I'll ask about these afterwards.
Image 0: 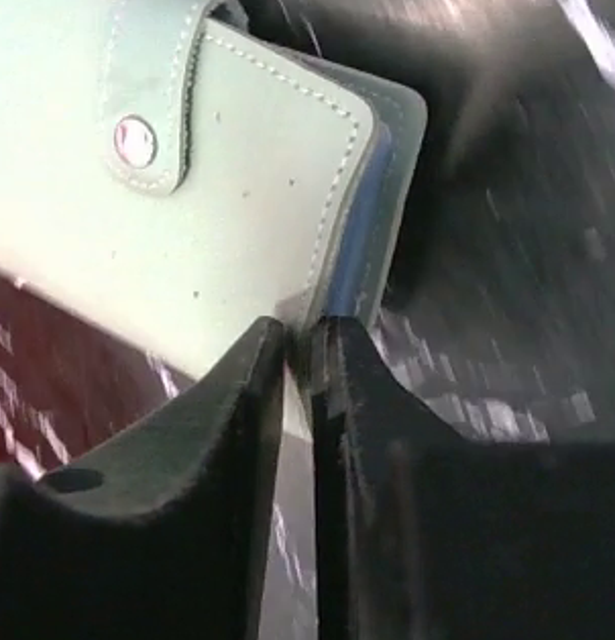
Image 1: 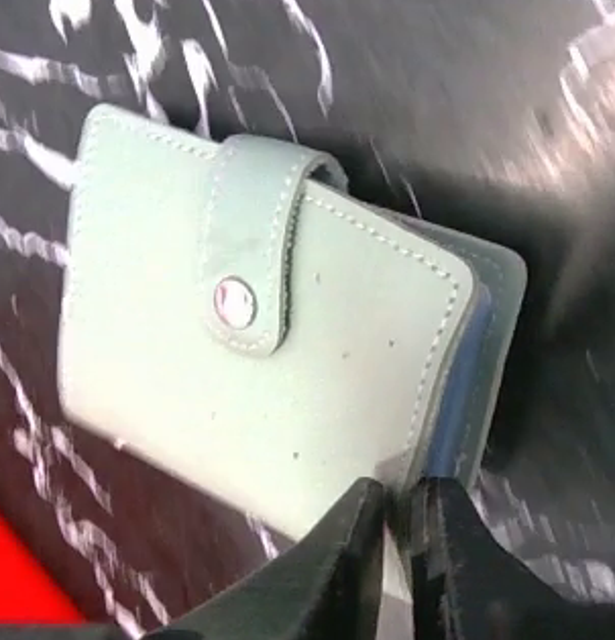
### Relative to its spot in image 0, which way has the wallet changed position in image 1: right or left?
right

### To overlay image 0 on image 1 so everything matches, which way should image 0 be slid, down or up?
down

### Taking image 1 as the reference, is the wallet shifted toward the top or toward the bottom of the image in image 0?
toward the top

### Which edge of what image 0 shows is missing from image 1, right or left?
right

